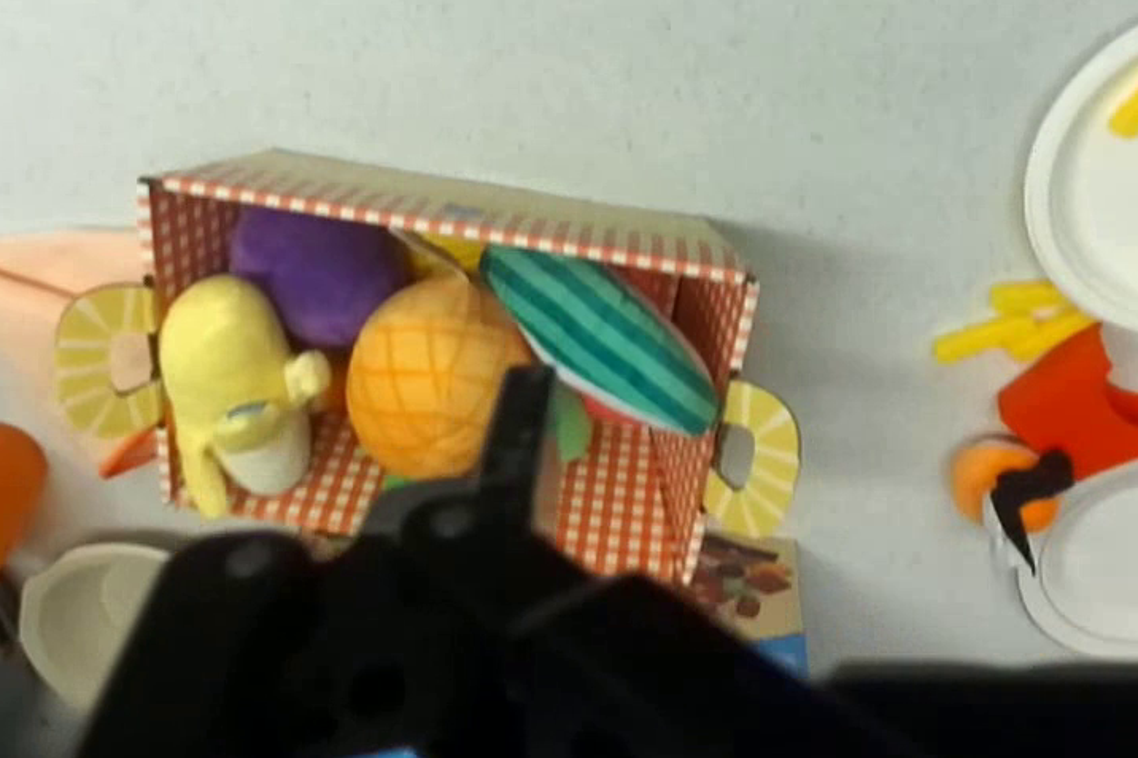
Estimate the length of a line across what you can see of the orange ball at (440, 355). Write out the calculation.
True size ~ 9.2 cm
Edges: (381, 465), (478, 286)
Size in the image = sqrt((478 - 381)**2 + (465 - 286)**2) = 204 px
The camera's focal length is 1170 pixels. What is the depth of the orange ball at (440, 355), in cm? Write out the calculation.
Distance = focal length * true size / size in the image = 1170 * 9.2 / 204 = 52.8 cm
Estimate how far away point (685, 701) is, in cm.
8.4
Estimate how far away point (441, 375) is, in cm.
49.4
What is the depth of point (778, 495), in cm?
52.6
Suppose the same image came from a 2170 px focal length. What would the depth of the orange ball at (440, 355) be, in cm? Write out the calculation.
Distance = focal length * true size / size in the image = 2170 * 9.2 / 204 = 97.9 cm
